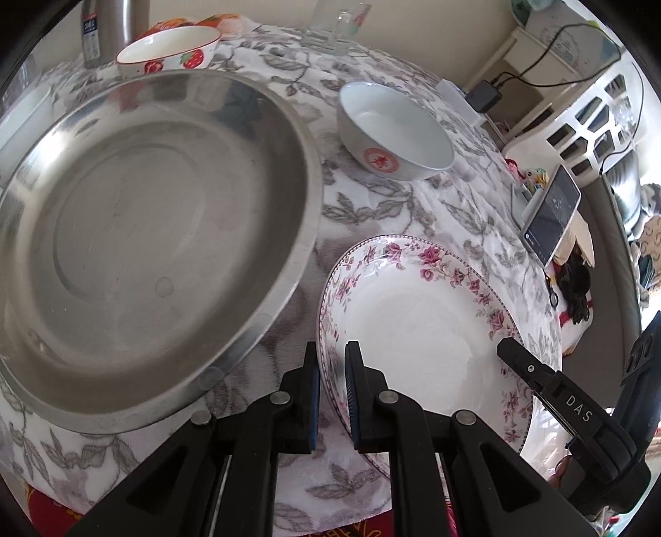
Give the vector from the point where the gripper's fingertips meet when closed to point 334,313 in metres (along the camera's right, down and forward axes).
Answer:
(0.003, -0.019, 0.008)

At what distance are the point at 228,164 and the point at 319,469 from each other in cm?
19.9

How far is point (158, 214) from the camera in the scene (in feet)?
0.379

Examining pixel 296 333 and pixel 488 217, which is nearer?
pixel 296 333

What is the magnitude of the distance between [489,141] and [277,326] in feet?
1.665

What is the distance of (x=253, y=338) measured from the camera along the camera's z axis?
0.084 m

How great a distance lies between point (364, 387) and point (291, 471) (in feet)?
0.305

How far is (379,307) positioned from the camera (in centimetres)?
16.7

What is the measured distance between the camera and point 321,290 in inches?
6.42

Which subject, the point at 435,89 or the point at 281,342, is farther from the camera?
the point at 435,89

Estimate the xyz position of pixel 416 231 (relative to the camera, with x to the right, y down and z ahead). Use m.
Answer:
(0.076, -0.046, 0.208)

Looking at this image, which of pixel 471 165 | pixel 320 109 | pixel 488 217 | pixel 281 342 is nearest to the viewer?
pixel 281 342

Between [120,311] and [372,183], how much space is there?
0.208 m

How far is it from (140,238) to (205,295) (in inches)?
2.07

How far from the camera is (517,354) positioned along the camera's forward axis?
146 millimetres

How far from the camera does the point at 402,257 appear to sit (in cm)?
17.7

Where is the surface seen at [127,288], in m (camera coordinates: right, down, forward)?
(-0.103, 0.002, 0.100)

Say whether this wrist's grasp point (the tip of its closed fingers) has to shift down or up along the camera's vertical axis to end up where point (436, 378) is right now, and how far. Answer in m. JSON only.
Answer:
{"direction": "down", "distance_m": 0.034}

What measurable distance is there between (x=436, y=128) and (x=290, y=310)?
0.216 meters

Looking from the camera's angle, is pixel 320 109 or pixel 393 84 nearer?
pixel 320 109

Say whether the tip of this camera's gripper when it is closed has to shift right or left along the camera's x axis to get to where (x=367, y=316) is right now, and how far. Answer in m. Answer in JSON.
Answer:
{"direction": "right", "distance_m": 0.024}

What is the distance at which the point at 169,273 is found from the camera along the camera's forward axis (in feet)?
0.361

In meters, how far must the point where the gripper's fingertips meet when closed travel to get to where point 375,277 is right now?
0.063

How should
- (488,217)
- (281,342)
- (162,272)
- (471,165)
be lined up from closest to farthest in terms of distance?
1. (162,272)
2. (281,342)
3. (488,217)
4. (471,165)

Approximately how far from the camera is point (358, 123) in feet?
0.639

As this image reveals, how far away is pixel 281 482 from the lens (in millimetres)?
118

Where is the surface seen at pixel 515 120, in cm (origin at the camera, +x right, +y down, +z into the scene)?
(61.0, -53.6, 52.8)
